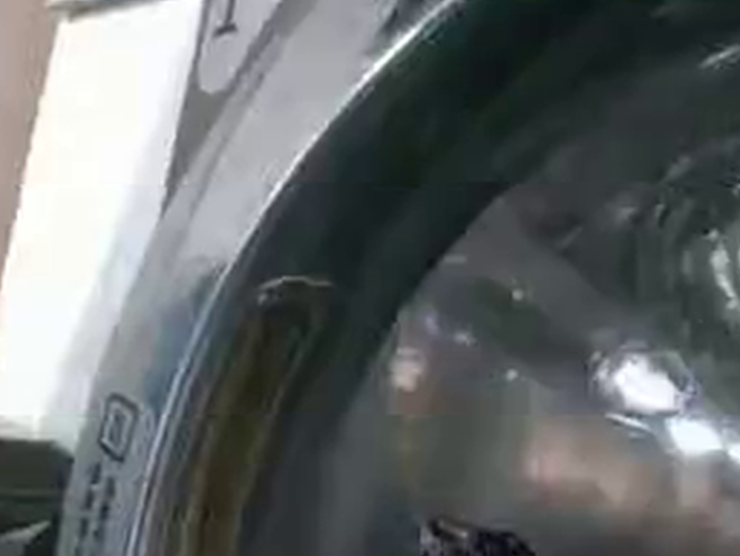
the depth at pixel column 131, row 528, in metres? The depth is 0.303 m.
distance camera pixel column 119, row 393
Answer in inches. 12.5 in, roughly.
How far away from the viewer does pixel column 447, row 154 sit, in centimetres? Maybe 30.6 cm.
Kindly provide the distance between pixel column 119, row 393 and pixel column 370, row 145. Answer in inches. It's about 4.7 in.
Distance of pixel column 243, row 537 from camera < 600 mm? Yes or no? Yes.
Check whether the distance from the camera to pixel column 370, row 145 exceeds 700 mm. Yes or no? No.
